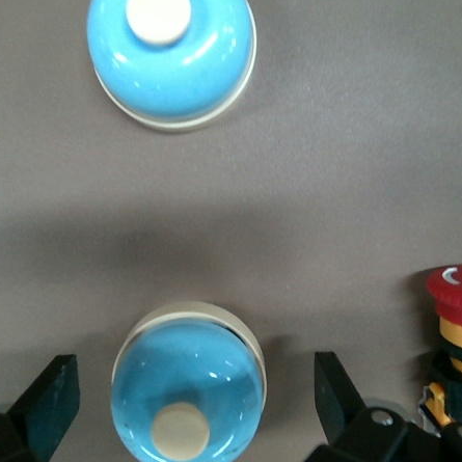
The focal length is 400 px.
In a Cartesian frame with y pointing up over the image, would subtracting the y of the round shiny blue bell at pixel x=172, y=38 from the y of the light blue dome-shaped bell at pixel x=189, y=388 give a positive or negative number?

negative

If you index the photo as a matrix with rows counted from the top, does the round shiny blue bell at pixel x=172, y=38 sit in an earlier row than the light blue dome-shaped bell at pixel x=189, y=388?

yes

